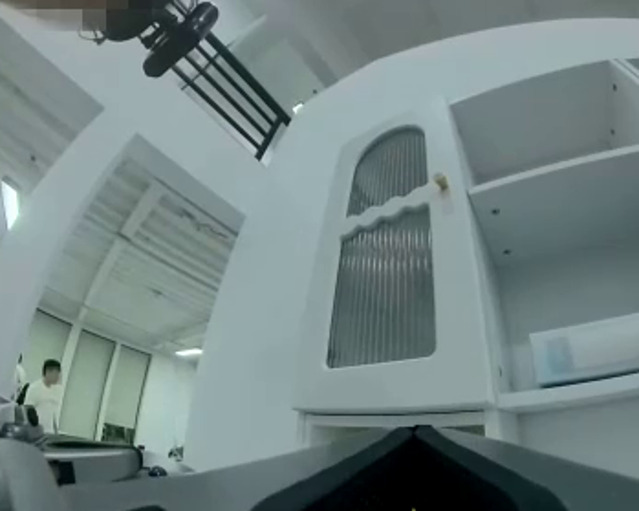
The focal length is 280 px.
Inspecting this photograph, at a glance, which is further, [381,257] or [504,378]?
[381,257]

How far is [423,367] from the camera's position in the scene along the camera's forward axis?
0.284 metres

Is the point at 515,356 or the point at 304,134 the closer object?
the point at 515,356

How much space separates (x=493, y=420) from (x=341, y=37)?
523.3 cm

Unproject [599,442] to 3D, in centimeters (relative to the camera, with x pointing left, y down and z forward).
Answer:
(-43.8, 30.8, 23.5)

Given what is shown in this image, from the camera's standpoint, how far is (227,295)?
139.1 centimetres

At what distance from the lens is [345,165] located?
0.671 m

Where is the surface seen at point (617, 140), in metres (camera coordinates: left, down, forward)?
(-0.671, -0.319, 0.398)

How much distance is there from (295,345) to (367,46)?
4.925 m

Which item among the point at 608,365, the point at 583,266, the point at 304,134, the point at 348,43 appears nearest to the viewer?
the point at 608,365

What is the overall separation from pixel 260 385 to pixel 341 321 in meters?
0.622

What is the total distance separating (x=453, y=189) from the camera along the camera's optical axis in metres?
0.398

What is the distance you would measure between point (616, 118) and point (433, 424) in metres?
0.770

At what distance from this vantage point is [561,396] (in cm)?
17.8

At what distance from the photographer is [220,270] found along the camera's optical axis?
286.2 cm

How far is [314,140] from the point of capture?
1.735 meters

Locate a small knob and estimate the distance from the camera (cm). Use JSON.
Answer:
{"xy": [442, 185], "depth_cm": 39.9}

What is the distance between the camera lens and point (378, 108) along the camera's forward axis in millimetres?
1425
